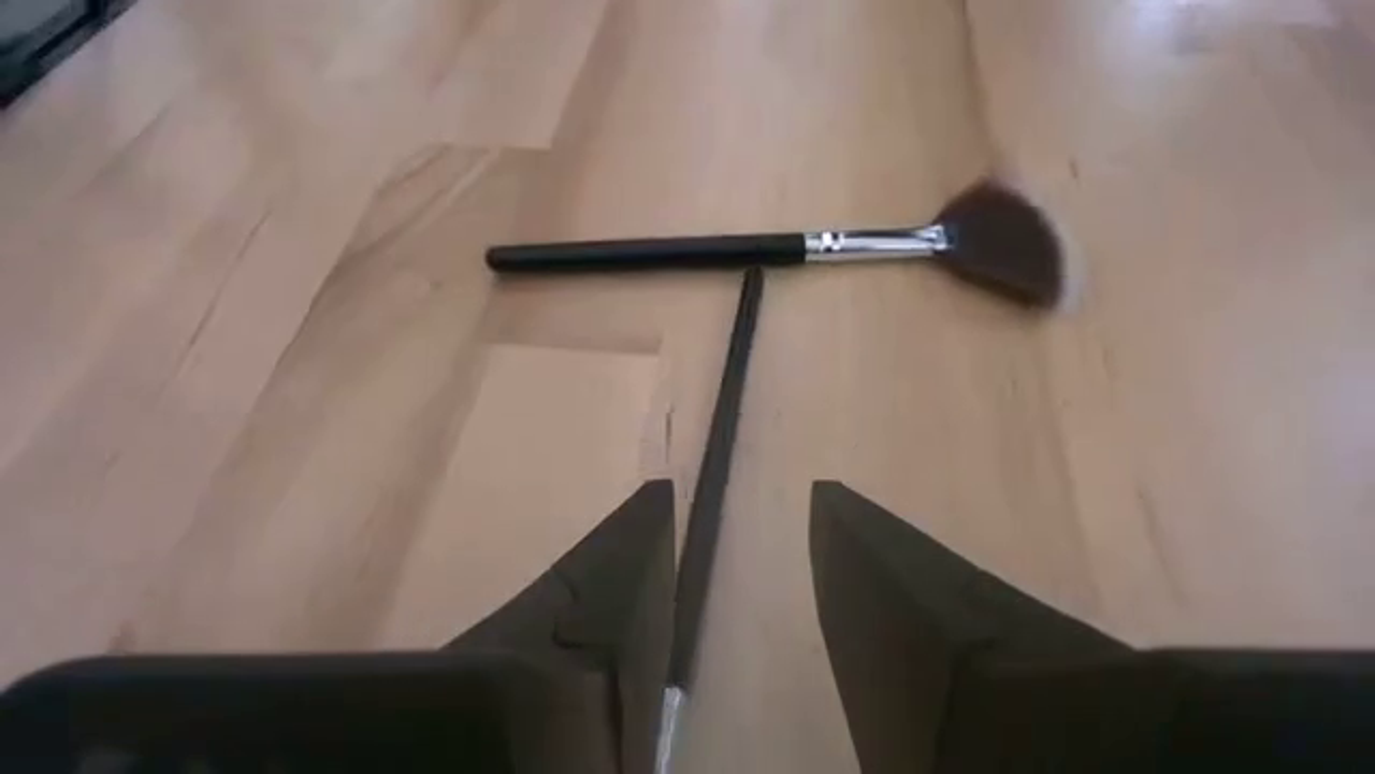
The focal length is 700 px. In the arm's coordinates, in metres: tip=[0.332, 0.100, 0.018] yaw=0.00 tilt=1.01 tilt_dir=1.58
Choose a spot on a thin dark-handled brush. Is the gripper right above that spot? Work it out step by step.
Thin dark-handled brush: at (710, 471)
Going straight down, the gripper lands at: (739, 584)
Offset right in the image ≈ -0.005 m
Offset up in the image ≈ 0.024 m
Image right, in the arm's axes = (cos(yaw), sin(yaw)) = (cos(0.00), sin(0.00)) = (1.000, 0.000)
Image up, in the arm's axes = (-sin(yaw), cos(yaw)) = (0.000, 1.000)
Move = offset right * image right + offset up * image up = -0.005 * (1.000, 0.000) + 0.024 * (0.000, 1.000) = (-0.005, 0.024) m
Goal = tip + move = (0.332, 0.100) + (-0.005, 0.024) = (0.327, 0.124) m
Length of the move = sqrt((-0.005)^2 + 0.024^2) = 0.025 m
Lined up (within 0.02 m)? 0.025 >= 0.02, so no
